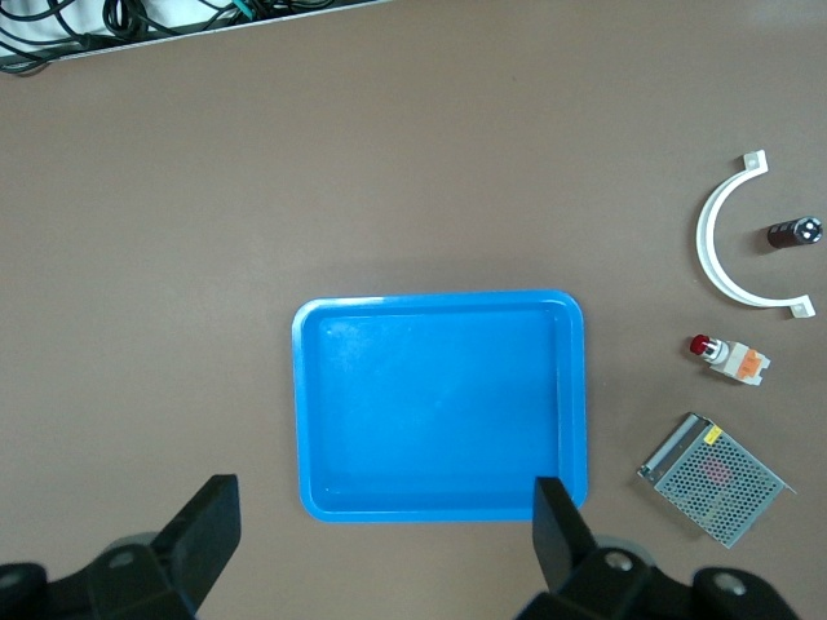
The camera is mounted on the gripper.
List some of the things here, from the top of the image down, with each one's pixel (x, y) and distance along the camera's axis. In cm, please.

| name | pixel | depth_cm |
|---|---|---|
| white curved plastic bracket | [755, 162] | 56.5 |
| black cylindrical battery holder | [806, 230] | 53.6 |
| blue plastic tray | [427, 407] | 60.4 |
| metal power supply | [699, 468] | 55.3 |

